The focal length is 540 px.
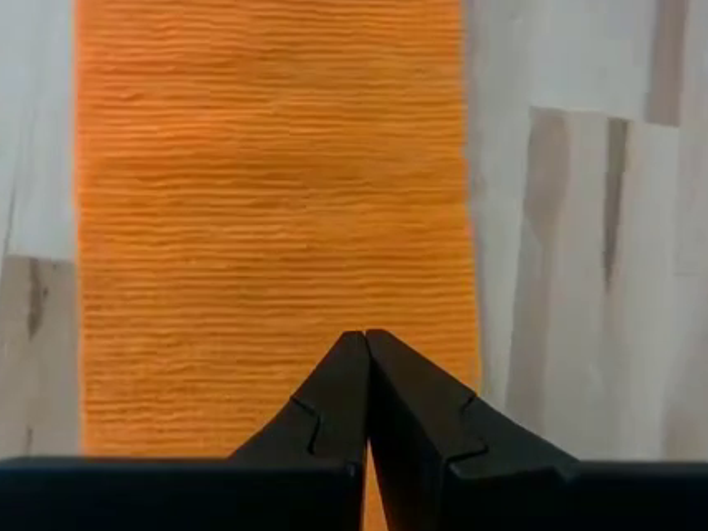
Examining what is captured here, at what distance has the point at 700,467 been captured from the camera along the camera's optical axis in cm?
3.7

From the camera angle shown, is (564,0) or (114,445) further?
(564,0)

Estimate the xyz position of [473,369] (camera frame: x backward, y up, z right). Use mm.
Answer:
(-142, -27, 31)

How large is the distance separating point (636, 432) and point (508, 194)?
2.90 inches

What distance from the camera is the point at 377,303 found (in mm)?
132

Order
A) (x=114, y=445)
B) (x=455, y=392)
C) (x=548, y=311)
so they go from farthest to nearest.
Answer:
(x=548, y=311) → (x=114, y=445) → (x=455, y=392)

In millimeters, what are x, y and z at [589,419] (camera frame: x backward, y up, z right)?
(-149, -42, 63)

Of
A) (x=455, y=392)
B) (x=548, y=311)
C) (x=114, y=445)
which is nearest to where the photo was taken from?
(x=455, y=392)

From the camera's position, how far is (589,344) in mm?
150

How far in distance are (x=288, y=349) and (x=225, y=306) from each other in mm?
18

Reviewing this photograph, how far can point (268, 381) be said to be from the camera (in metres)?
0.126

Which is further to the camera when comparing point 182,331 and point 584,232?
point 584,232

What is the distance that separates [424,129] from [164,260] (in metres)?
0.074

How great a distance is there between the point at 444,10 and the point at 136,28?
83 mm

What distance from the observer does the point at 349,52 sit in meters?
0.139

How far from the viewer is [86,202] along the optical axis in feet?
0.424

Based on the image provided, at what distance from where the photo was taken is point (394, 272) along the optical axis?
134 millimetres

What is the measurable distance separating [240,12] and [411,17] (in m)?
0.046

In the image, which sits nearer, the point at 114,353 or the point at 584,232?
the point at 114,353

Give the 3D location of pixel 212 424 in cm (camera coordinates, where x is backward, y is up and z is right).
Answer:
(-12.3, -3.7, -3.3)

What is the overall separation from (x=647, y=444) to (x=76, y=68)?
183 millimetres

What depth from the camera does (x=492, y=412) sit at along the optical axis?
0.232ft

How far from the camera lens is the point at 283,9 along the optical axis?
137 millimetres
